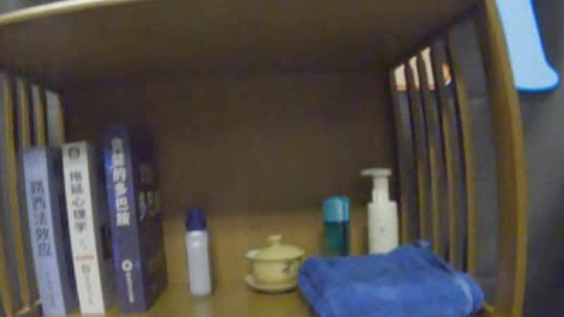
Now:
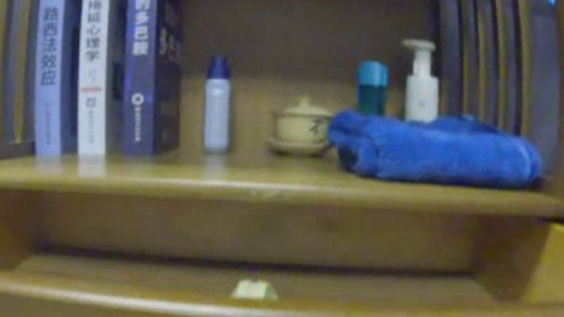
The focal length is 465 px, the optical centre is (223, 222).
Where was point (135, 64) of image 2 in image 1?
[120, 233]
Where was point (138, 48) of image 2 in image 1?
[121, 219]
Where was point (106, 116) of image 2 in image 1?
[101, 279]
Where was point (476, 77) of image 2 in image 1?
[429, 194]
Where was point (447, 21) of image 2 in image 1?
[401, 134]
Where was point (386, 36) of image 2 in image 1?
[347, 157]
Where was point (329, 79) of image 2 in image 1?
[297, 208]
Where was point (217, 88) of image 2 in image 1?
[196, 240]
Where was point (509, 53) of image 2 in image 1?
[457, 184]
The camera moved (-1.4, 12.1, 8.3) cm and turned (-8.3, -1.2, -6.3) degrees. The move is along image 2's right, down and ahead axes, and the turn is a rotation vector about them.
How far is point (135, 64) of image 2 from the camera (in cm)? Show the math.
Match in image 1: (120, 233)
Lens distortion: too large to triangulate
Depth by eye ≈ 48.9 cm
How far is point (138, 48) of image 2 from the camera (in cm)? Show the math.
Match in image 1: (121, 219)
Lens distortion: too large to triangulate
Depth by eye ≈ 48.5 cm
